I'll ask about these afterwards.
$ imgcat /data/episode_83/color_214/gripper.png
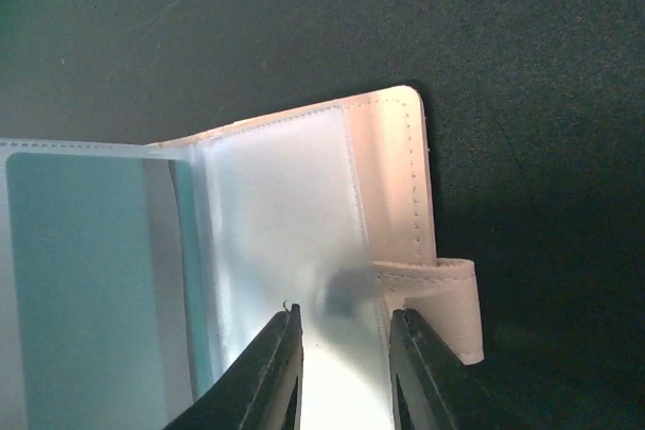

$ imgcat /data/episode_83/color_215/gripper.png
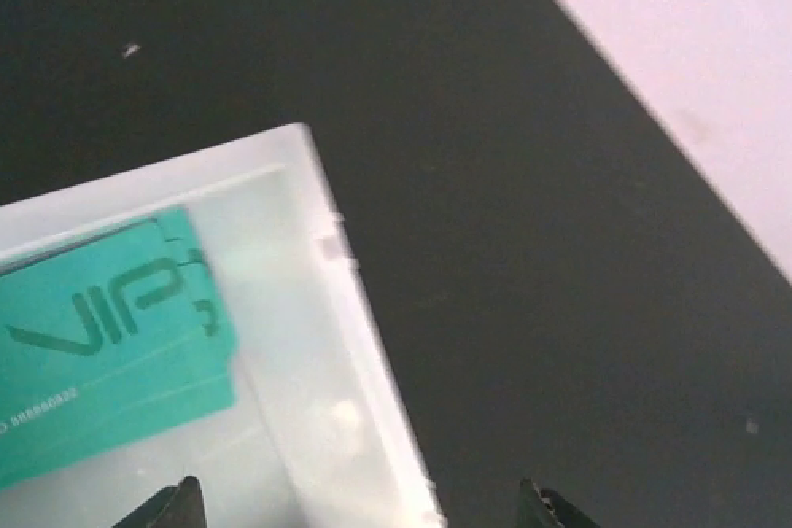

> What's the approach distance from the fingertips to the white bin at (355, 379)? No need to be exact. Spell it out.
Three inches.
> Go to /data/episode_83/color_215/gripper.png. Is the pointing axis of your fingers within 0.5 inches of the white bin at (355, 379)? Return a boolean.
False
